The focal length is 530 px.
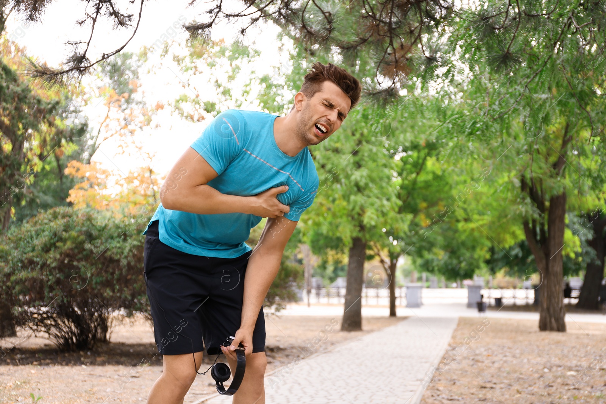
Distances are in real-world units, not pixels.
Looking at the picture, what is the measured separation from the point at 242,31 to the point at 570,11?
8.01 feet

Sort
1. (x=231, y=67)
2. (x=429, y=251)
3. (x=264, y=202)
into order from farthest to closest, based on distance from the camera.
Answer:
(x=429, y=251) → (x=231, y=67) → (x=264, y=202)

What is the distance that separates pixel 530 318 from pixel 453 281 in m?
17.1

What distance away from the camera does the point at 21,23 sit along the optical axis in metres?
3.81

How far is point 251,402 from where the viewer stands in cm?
255

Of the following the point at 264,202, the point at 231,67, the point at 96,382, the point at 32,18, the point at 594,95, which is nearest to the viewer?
the point at 264,202

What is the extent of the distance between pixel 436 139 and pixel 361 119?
191 inches

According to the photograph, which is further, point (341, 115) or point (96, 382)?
point (96, 382)

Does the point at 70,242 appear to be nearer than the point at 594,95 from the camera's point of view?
No

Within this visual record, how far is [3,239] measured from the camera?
7.68m

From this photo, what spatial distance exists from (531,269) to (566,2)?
909 inches

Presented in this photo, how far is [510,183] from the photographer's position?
9.96 m

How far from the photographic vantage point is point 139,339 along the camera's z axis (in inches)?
424

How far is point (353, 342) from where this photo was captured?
38.5 feet

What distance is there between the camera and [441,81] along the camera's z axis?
456cm

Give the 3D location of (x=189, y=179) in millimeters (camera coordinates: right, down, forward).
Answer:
(-464, -92, 2195)

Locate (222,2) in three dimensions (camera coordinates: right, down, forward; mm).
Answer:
(-614, -1520, 4082)

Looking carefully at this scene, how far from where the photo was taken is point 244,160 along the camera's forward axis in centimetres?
238

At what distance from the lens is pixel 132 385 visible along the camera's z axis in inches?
231

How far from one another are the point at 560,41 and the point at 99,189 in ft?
32.8

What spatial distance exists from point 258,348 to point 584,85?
3.71m

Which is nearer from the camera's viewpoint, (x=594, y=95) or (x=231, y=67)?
(x=594, y=95)

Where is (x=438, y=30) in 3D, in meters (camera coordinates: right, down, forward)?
(1.08, -1.38, 4.28)
